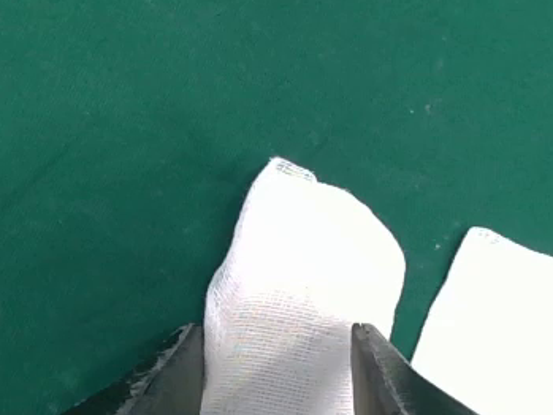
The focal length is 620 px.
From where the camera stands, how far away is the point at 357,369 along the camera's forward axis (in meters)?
0.13

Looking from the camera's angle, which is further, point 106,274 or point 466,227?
point 466,227

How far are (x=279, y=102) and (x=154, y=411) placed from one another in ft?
0.28

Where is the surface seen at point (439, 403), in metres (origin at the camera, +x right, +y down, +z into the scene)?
(0.025, 0.030, 0.092)

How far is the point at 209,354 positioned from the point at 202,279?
0.061ft

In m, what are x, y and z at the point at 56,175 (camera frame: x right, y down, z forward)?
(-0.050, -0.007, 0.144)

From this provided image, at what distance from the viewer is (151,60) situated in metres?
0.15

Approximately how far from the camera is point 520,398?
170 mm

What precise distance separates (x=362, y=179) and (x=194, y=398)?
0.07 metres

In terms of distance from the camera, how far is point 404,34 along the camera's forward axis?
16.2 centimetres

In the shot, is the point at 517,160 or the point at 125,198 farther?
the point at 517,160

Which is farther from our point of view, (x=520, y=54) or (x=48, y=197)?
(x=520, y=54)

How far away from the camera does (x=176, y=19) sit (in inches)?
5.89

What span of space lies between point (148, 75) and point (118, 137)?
16 millimetres

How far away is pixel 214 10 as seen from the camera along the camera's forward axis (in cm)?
15.2

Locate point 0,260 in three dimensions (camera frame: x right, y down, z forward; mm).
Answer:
(-62, 12, 141)

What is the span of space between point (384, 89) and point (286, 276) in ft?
0.18

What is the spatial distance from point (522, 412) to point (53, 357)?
127 millimetres

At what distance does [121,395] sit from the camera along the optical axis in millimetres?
99

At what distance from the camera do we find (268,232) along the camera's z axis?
0.15 meters

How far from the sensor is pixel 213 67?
0.15 m
